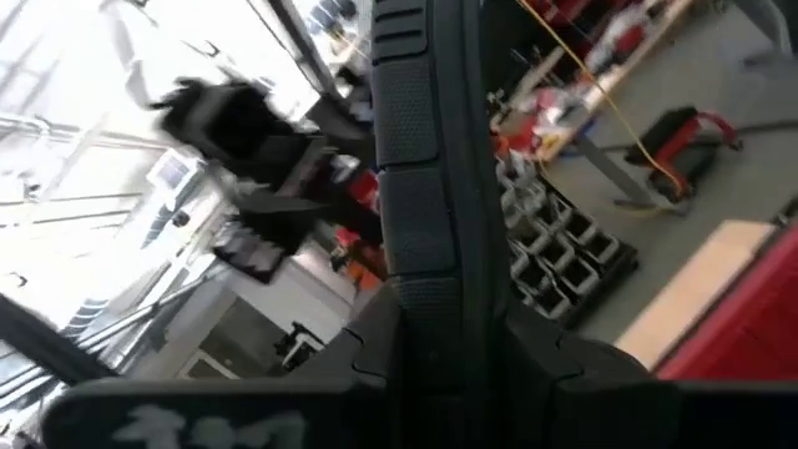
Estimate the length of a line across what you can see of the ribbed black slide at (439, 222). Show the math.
True size: about 2.5 cm
Endpoints: (384, 229), (501, 215)
Apparent size = sqrt((501 - 384)^2 + (229 - 215)^2) = 118 px
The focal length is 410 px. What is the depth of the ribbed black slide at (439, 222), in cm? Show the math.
Depth = focal length * true size / apparent size = 410 * 2.5 / 118 = 8.7 cm
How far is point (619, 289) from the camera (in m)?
2.124
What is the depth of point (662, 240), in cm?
211.3
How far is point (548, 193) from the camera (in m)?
2.075
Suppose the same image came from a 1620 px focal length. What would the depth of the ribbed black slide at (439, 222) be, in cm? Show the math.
Depth = focal length * true size / apparent size = 1620 * 2.5 / 118 = 34.3 cm
